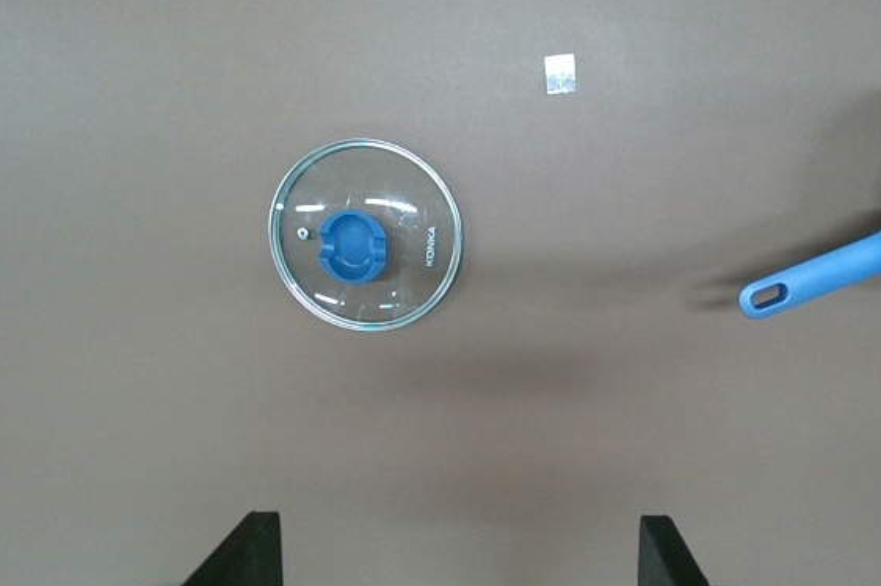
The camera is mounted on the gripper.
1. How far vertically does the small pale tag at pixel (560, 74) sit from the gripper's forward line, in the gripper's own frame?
21.8 centimeters up
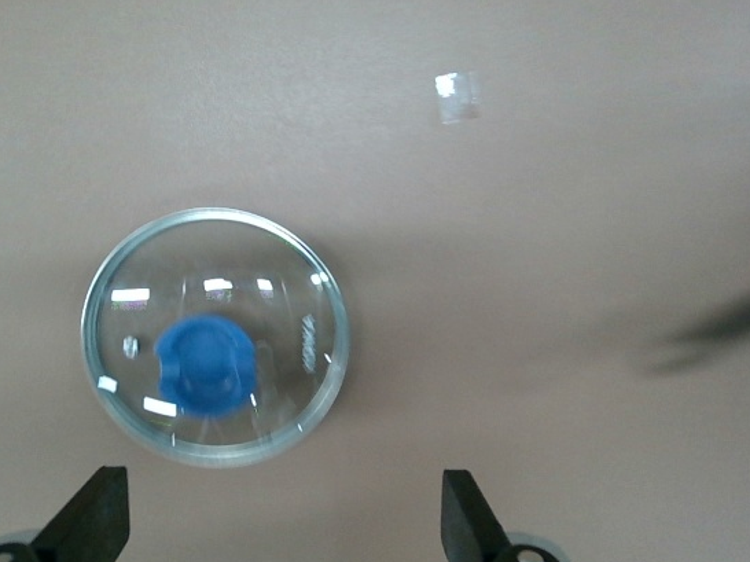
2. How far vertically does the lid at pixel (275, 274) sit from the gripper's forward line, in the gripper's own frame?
4.9 centimeters up
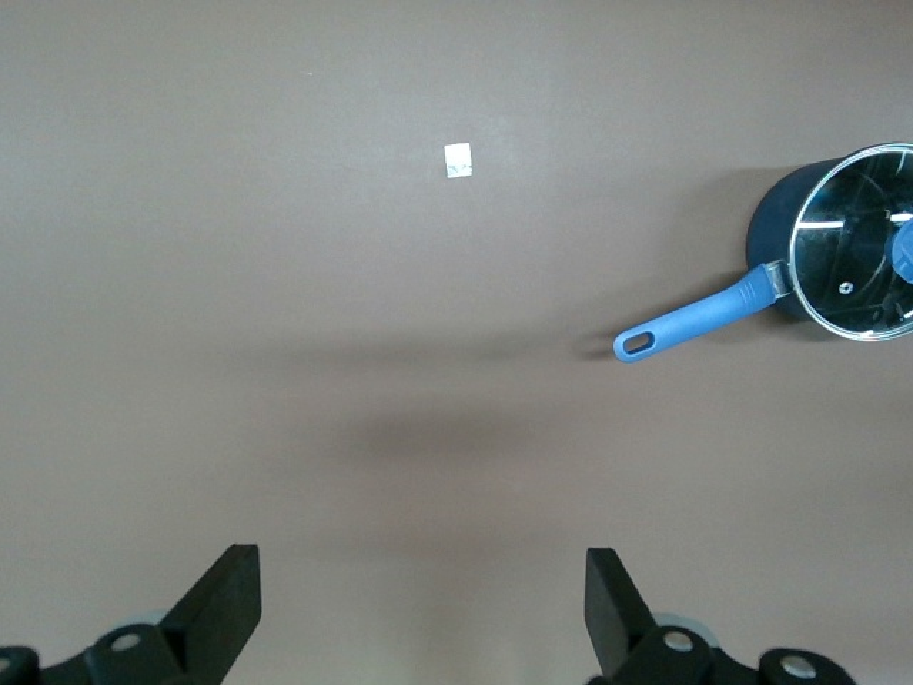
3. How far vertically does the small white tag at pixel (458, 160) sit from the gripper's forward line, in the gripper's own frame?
21.1 centimeters up
